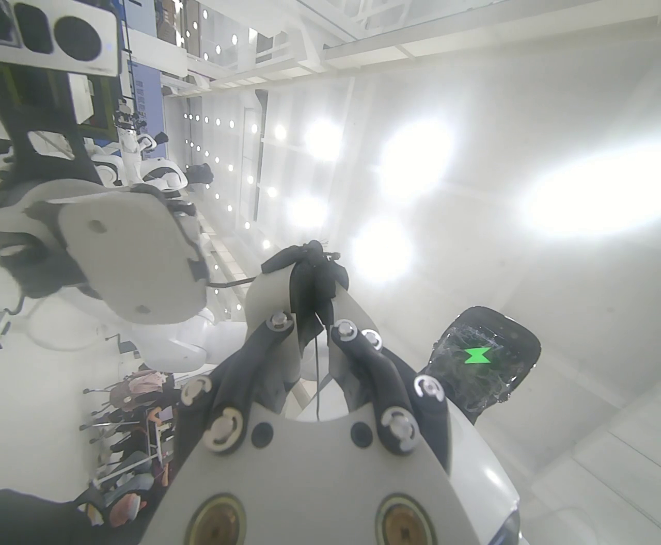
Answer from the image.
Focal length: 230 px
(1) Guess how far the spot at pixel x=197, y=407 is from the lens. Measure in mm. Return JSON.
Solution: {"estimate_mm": 67}
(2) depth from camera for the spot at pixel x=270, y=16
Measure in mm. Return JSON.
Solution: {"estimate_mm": 4514}
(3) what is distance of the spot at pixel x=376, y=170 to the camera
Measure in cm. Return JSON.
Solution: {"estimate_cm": 423.6}
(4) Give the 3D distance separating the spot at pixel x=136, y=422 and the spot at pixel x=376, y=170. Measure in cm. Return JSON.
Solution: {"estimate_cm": 559.1}
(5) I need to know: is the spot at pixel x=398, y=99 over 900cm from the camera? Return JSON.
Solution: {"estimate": false}
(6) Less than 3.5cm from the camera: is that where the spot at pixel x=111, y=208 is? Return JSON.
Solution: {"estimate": false}
